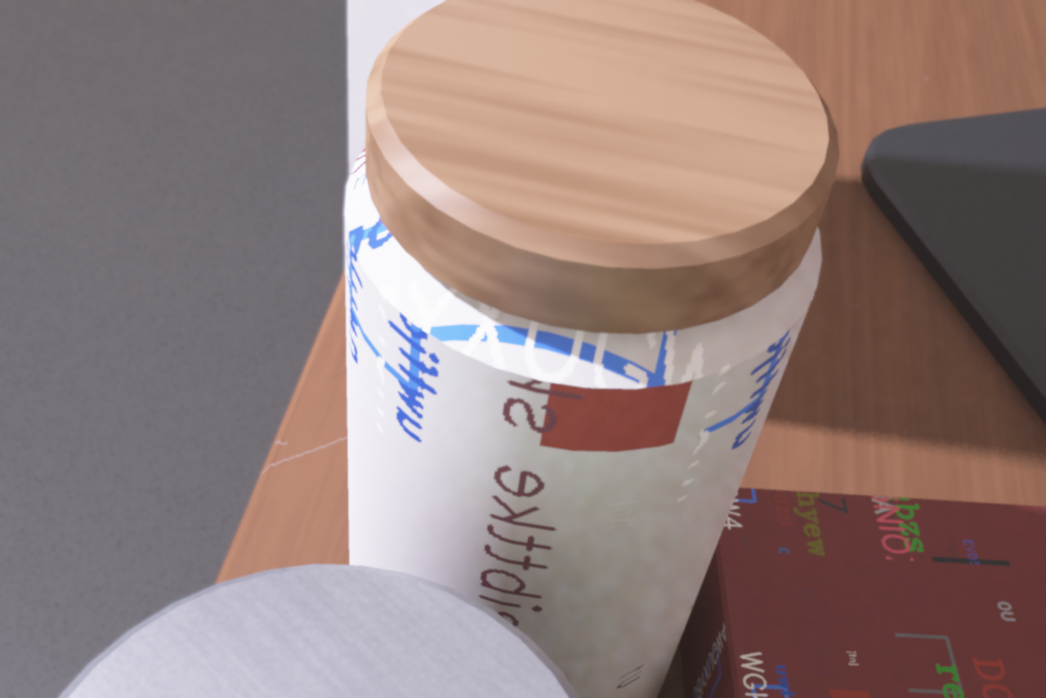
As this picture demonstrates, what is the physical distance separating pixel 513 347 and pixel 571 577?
4.8cm

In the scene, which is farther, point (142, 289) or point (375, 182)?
point (142, 289)

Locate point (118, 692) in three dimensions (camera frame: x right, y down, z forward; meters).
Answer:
(-0.048, 0.041, 0.141)

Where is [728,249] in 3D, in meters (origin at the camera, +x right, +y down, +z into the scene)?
(0.024, -0.012, 0.140)

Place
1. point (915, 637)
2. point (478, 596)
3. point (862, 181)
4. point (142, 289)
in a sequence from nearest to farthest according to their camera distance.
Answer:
point (478, 596)
point (915, 637)
point (862, 181)
point (142, 289)

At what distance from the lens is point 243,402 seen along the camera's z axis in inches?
42.88

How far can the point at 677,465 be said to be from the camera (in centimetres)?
16.4

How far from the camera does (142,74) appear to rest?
141.8 centimetres

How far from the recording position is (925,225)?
1.177 feet

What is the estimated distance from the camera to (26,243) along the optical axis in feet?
3.948

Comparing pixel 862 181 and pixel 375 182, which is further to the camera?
pixel 862 181

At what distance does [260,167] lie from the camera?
1.321 metres

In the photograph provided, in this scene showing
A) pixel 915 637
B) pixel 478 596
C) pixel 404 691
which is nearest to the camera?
pixel 404 691

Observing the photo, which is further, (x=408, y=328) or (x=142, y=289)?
(x=142, y=289)

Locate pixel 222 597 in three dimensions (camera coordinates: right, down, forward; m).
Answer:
(-0.038, 0.032, 0.151)

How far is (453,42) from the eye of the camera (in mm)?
162

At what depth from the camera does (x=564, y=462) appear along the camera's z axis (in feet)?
0.521

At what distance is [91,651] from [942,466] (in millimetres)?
772

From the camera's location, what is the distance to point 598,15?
0.557 feet

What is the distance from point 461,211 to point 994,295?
0.808ft

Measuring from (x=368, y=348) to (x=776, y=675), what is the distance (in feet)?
0.341

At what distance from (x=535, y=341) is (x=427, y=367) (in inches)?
0.65
